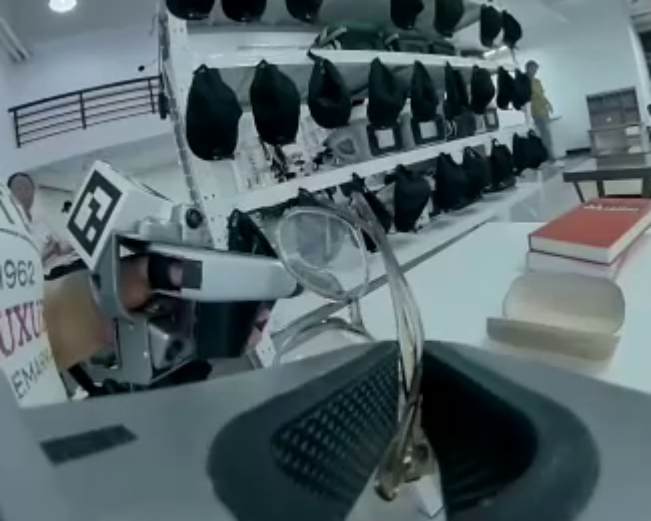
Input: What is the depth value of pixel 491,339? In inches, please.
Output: 15.2 inches.
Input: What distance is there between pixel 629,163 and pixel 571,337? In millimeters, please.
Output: 1983 millimeters.
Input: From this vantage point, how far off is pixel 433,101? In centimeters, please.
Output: 107.5 centimeters.
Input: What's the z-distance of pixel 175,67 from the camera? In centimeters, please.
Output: 73.0 centimeters.
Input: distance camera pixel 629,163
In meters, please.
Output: 1.202 meters.
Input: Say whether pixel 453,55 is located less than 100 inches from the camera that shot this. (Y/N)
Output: Y.
